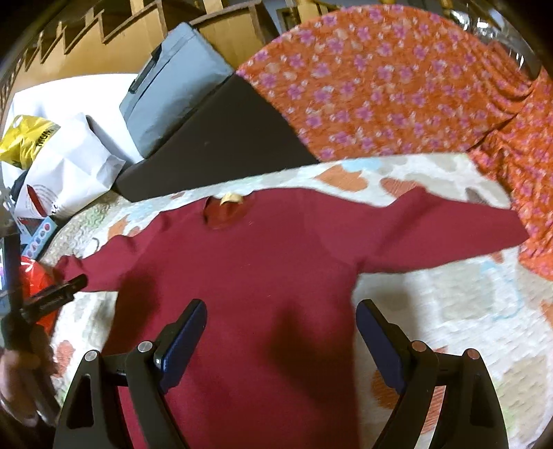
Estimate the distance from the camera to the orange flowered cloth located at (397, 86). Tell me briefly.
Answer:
Depth: 295 mm.
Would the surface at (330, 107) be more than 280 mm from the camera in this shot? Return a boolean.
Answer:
True
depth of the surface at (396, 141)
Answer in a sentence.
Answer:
It's about 390 mm away.
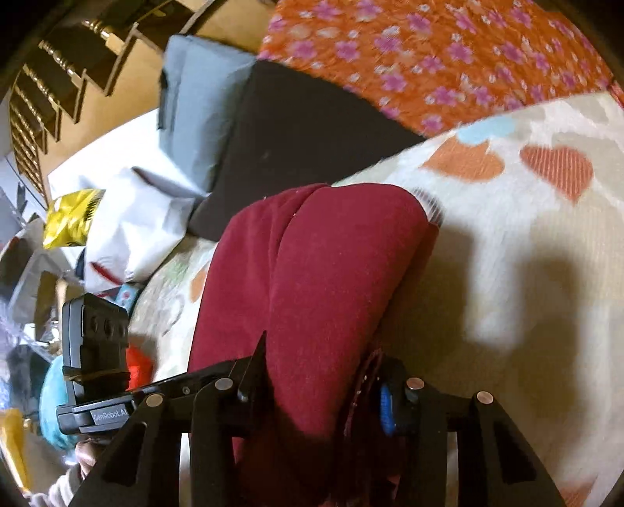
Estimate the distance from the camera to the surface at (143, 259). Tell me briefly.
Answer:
Depth: 589 mm.
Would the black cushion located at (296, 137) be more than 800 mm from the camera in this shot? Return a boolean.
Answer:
False
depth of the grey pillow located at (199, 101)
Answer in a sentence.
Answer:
It's about 317 mm away.
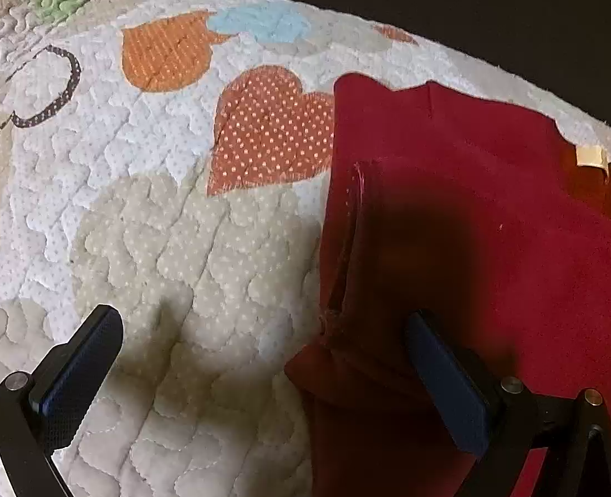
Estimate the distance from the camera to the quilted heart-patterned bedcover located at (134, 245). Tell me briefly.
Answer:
Depth: 142 mm.
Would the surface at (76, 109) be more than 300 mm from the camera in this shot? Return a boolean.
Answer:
False
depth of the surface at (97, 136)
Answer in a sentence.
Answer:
It's about 162 mm away.
